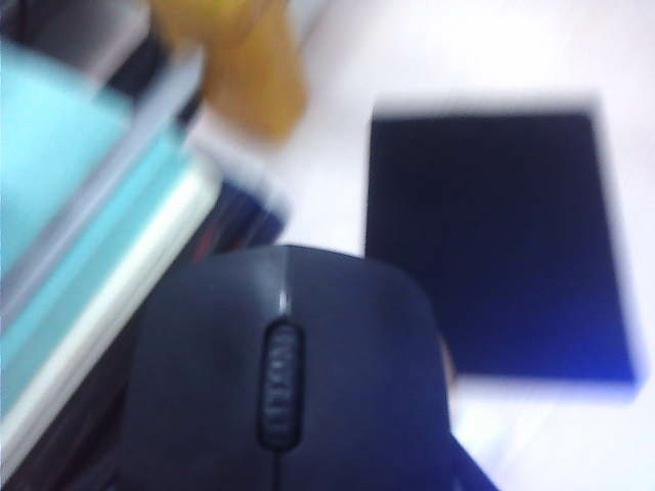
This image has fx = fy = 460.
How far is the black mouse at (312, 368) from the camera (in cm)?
8.2
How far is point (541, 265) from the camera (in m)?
0.331
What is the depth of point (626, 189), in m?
0.347
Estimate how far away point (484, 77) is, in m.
0.402
